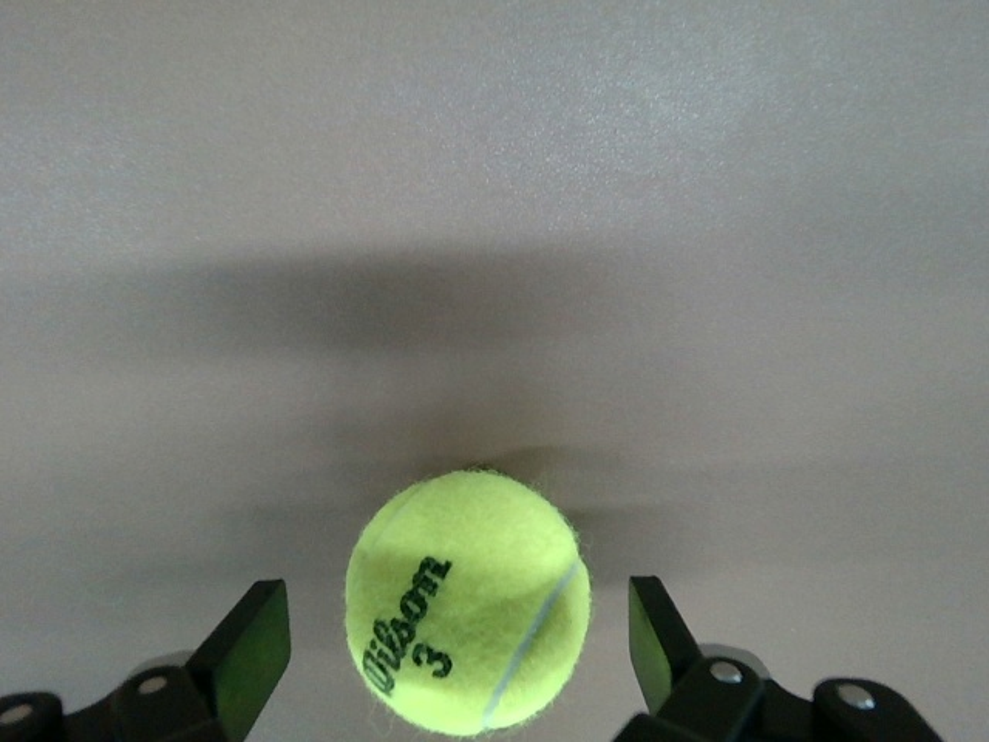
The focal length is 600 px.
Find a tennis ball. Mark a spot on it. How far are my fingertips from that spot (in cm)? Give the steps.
Where the fingertips would meet: at (458, 591), depth ≈ 16.4 cm
Tennis ball: at (469, 583), depth ≈ 13.9 cm
Forward = object depth − fingertip depth = 13.9 − 16.4 = -2.5 cm
Right of the fingertips ≈ 0.4 cm
Down from the fingertips ≈ -1.1 cm
Distance = √(forward² + right² + down²) = √((-2.5)² + 0.4² + (-1.1)²) = 2.8 cm
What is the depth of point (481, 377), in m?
0.18
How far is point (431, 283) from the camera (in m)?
0.17
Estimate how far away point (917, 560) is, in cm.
19.2
